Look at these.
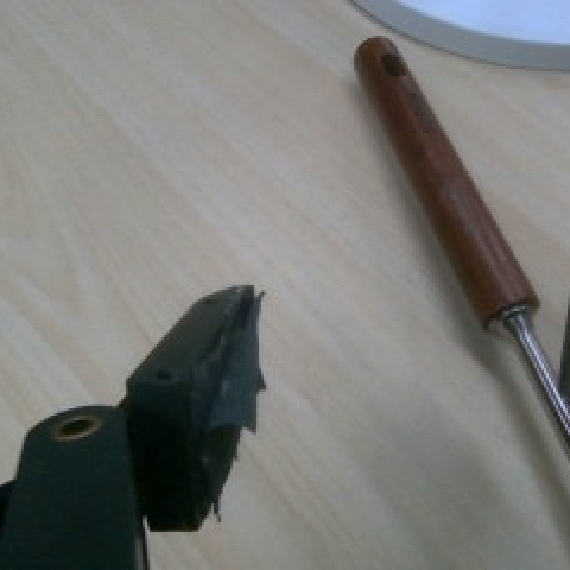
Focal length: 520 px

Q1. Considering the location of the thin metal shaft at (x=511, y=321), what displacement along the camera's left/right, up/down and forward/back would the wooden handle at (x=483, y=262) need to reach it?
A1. right 0.006 meters; down 0.016 meters; back 0.006 meters

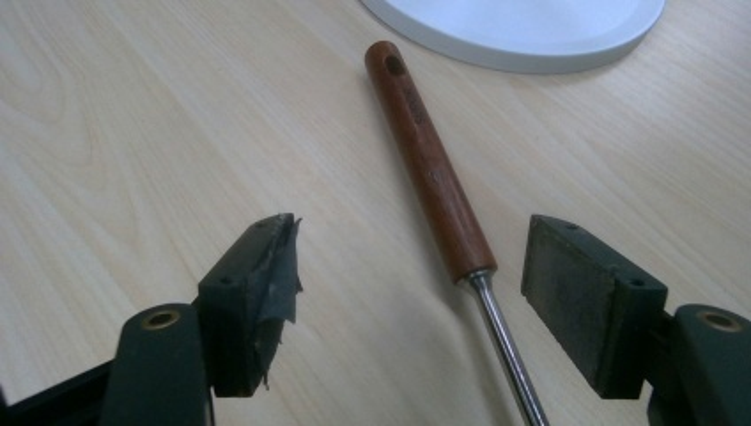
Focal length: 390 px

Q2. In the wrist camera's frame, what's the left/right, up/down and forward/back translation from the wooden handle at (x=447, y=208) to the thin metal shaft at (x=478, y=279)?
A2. right 0.009 meters; down 0.024 meters; back 0.010 meters

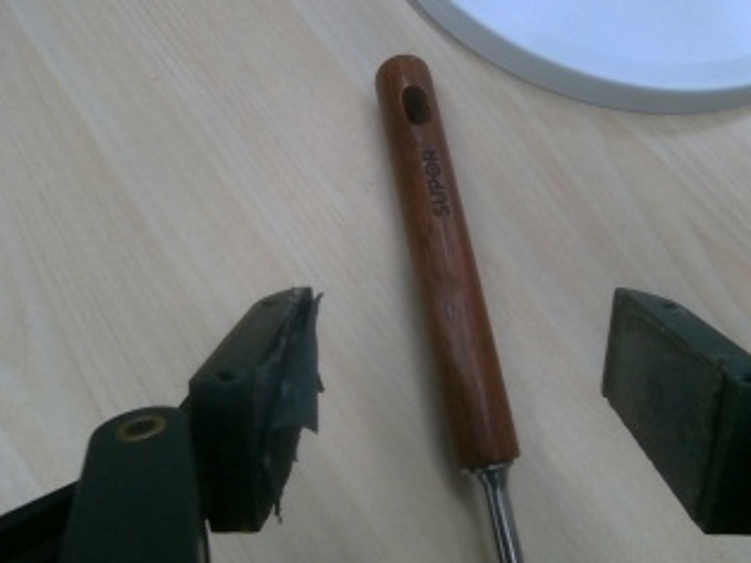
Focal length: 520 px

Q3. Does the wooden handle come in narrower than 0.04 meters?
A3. yes

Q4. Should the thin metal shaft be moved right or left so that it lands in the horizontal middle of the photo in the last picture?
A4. left

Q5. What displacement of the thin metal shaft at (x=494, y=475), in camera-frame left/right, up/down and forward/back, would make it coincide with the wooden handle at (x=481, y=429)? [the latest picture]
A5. left 0.003 meters; up 0.011 meters; forward 0.000 meters

